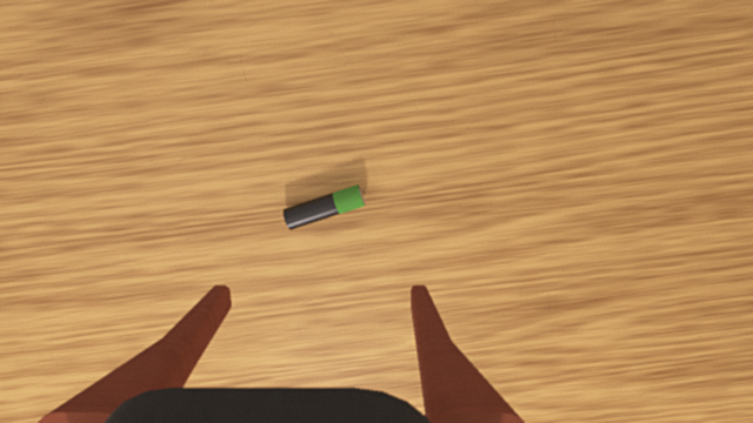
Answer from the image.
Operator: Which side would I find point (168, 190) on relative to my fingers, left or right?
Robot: left
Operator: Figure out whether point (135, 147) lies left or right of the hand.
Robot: left
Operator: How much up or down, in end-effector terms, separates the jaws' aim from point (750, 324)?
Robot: down by 0.108 metres
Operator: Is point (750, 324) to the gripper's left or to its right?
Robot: right
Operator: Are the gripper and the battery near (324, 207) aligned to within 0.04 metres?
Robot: yes
